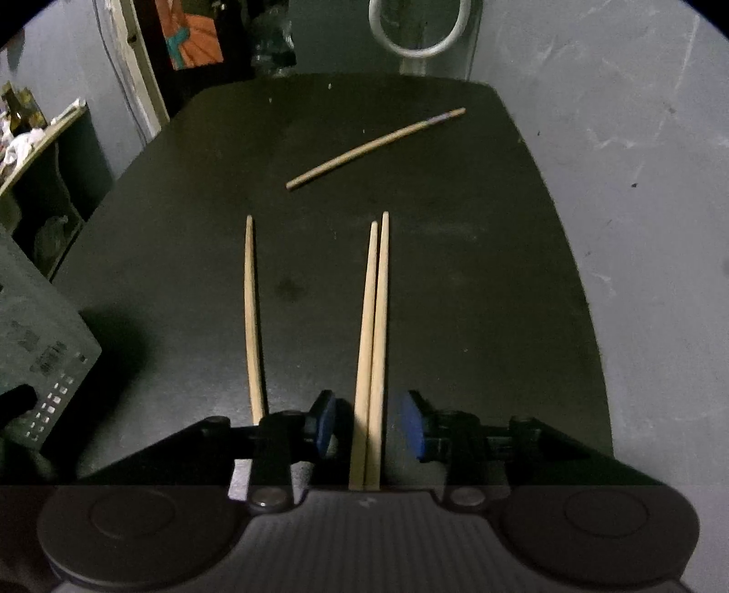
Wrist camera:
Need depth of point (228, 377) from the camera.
7.3 in
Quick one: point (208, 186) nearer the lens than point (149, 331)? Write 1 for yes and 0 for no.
0
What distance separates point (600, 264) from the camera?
7.5 in
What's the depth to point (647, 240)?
5.4 in
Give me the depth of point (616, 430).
6.1 in
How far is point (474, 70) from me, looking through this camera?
20.2 in
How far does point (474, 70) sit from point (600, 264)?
21.8 in
